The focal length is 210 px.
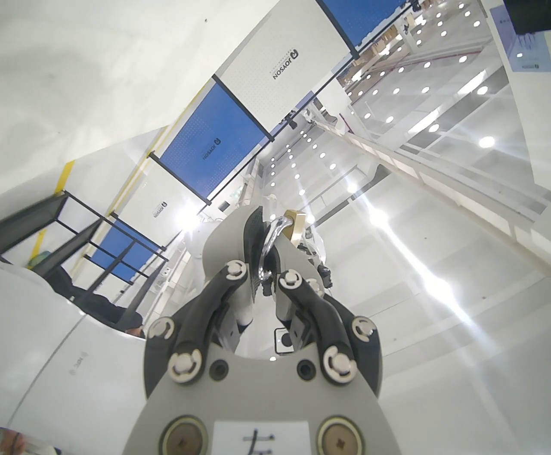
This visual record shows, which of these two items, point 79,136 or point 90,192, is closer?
point 79,136

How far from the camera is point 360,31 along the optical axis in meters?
2.320

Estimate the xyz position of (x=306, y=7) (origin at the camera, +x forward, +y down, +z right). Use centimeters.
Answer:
(224.6, -259.9, 45.4)

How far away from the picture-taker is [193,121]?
3081 millimetres

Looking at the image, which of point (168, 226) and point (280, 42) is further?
point (168, 226)

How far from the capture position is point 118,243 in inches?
175.29

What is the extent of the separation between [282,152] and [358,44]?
9761 millimetres

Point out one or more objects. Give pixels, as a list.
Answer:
- lock (297, 224)

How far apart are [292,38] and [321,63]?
0.461 metres

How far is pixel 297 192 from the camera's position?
34.206ft

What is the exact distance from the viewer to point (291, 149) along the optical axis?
11.690 metres

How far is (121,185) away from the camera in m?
3.483

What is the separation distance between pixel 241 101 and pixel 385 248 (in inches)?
290.80

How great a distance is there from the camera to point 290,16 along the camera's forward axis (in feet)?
7.568

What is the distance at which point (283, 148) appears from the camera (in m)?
11.758

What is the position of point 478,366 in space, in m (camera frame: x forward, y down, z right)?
(4.824, 3.620, 5.503)

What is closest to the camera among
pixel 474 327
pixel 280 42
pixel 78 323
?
pixel 78 323

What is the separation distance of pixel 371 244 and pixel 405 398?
16.528ft
